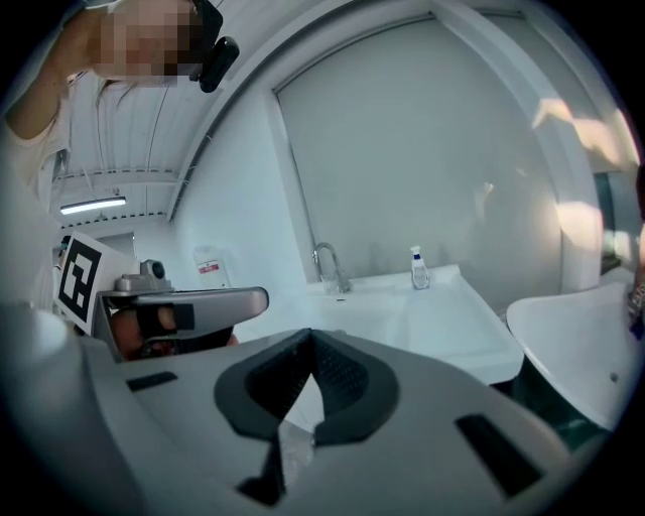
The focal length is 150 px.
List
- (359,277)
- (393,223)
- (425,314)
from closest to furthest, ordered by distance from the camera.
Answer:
(425,314)
(393,223)
(359,277)

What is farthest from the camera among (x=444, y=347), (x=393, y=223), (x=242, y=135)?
(x=242, y=135)

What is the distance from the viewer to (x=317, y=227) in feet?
3.291

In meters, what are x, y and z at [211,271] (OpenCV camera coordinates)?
(-1.051, 0.160, 1.349)

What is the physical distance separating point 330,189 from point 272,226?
18.13 inches

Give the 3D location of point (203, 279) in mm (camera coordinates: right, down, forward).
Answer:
(-1130, 241, 1312)

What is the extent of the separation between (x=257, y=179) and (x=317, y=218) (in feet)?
1.866

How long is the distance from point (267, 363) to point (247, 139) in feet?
5.089

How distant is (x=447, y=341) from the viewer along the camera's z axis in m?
0.264

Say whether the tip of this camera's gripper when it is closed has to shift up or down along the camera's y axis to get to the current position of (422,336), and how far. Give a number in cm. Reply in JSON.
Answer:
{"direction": "down", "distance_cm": 15.9}

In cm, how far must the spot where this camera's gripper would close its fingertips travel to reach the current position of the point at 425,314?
46.3

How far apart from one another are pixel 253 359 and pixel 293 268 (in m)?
0.928

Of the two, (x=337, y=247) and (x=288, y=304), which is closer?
(x=288, y=304)

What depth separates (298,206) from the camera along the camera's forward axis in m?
0.993

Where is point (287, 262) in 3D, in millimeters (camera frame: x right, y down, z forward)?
(-188, 46, 1005)

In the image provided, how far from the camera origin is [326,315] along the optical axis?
61.3 cm

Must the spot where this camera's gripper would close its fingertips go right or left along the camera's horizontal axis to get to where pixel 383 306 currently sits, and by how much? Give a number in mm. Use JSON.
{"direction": "right", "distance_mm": 267}

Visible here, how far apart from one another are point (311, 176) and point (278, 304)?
850 millimetres

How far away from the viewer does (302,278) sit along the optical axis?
956 mm

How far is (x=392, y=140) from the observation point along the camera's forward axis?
663 mm

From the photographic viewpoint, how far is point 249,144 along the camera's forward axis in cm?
104.8

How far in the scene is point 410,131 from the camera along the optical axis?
601mm

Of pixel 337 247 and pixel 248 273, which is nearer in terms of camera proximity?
pixel 337 247

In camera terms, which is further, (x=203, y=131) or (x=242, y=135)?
(x=203, y=131)

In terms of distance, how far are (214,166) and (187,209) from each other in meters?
1.290

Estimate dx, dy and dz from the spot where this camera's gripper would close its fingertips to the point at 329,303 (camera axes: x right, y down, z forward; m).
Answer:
(0.069, 0.173, 0.584)

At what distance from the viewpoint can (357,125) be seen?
2.424 ft
